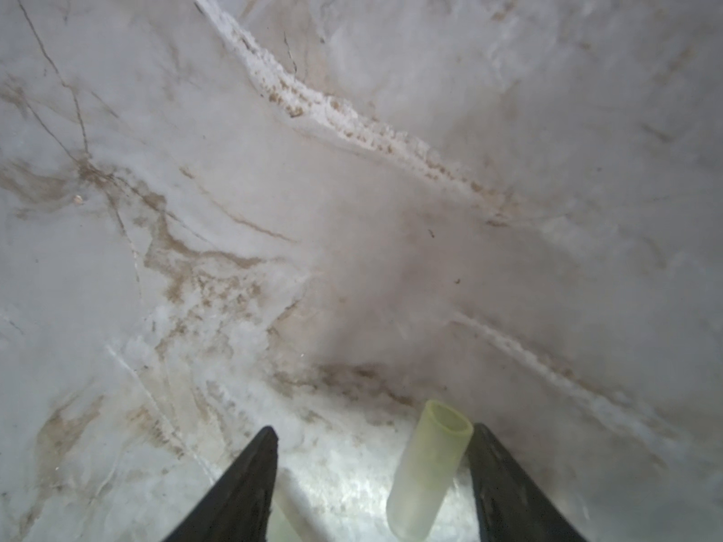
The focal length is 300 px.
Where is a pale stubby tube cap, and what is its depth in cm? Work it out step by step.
Pixel: (439, 441)
Edge pixels: (400, 462), (450, 484)
Size in pixels = √((450 − 400)² + (484 − 462)²) = 55 px
Physical size ≈ 1.7 cm
Distance from the camera = focal length × physical size / size in pixels = 300 × 1.7 / 55 = 9.3 cm
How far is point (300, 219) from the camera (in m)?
0.11
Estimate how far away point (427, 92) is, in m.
0.10
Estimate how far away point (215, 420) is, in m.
0.13
